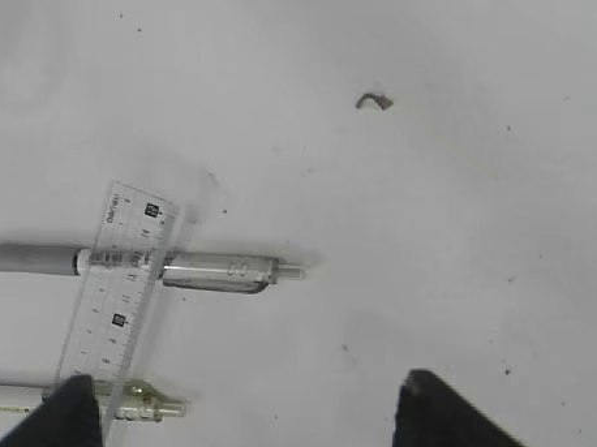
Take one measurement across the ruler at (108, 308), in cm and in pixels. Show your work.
Real span: about 2.9 cm
Edge pixels: (79, 299), (143, 319)
Apparent span = sqrt((143 - 79)^2 + (319 - 299)^2) = 67 px
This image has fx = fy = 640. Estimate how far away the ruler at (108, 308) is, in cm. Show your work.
Depth = focal length * real span / apparent span = 640 * 2.9 / 67 = 27.7 cm
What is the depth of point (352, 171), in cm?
25.0
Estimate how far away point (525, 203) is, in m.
0.24
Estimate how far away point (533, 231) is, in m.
0.24
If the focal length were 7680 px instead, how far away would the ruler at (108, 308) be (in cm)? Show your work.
Depth = focal length * real span / apparent span = 7680 * 2.9 / 67 = 332.4 cm
